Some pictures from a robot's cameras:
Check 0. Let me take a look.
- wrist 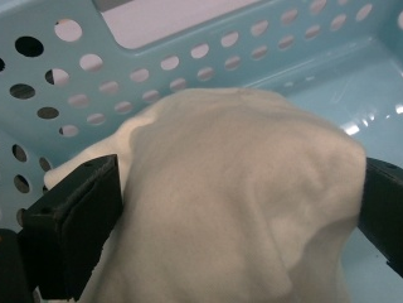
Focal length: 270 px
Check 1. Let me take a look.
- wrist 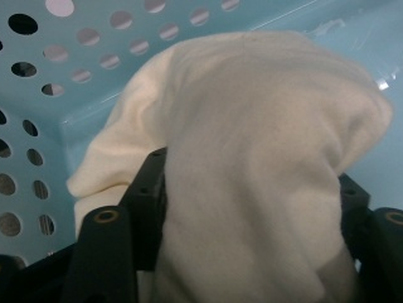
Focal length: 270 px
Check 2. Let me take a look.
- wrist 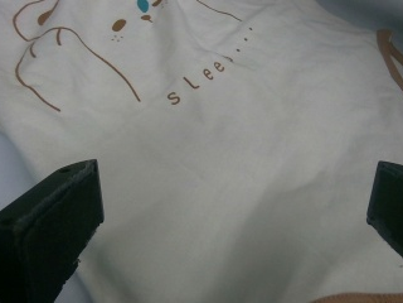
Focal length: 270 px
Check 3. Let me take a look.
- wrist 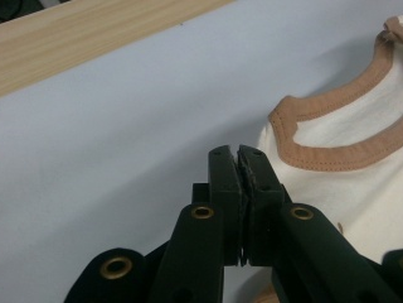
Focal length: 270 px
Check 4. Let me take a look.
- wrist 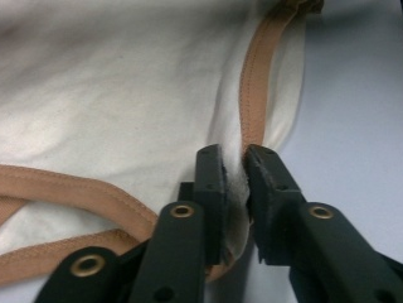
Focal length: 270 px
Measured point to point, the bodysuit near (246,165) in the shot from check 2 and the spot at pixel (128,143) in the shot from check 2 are 6.5 centimeters apart.
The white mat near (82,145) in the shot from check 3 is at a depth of 17.2 centimeters.
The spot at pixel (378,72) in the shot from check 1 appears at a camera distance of 11.8 centimeters.
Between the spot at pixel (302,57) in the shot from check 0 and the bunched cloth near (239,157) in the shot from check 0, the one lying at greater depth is the spot at pixel (302,57) in the shot from check 0.
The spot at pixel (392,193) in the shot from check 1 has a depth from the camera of 10.5 centimeters.
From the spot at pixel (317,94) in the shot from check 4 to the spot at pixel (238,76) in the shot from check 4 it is 5.5 centimeters.
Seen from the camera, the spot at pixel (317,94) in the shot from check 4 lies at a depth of 14.4 centimeters.
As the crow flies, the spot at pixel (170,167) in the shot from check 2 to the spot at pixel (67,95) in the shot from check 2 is 7.3 centimeters.
